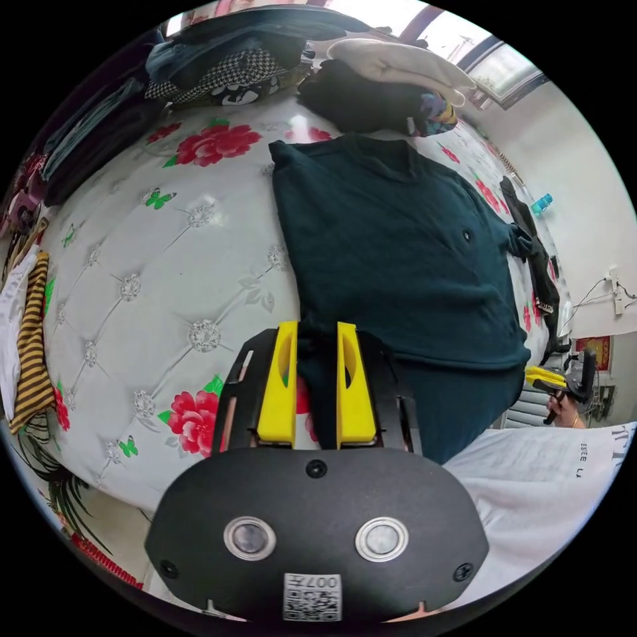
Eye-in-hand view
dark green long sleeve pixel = (398, 252)
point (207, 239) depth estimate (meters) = 0.185
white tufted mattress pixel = (166, 265)
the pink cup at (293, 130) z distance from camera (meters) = not in view
